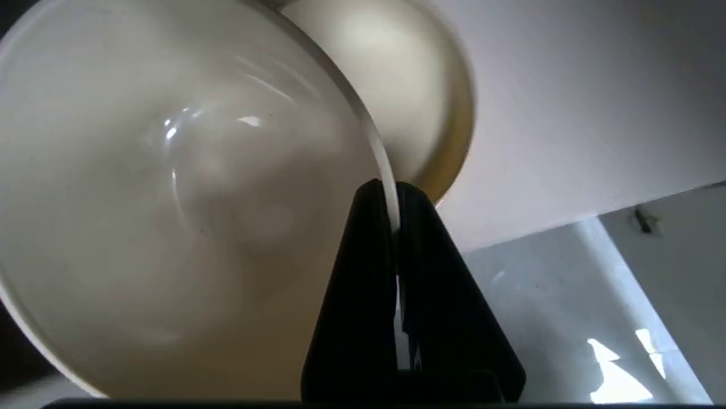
<question>How much distance separates the camera from the smaller dish seen at x=433, y=67? Answer in a sentence.</question>
<answer>The estimated depth of the smaller dish seen at x=433, y=67 from the camera is 212 millimetres.</answer>
<question>Quick one: depth of point x=620, y=345? Answer in a sentence.</question>
<answer>Relative to the camera, point x=620, y=345 sits at a depth of 563 millimetres.</answer>
<question>Estimate the camera's range to point x=522, y=151. Answer in a sentence.</question>
<answer>Point x=522, y=151 is at a depth of 197 millimetres.</answer>
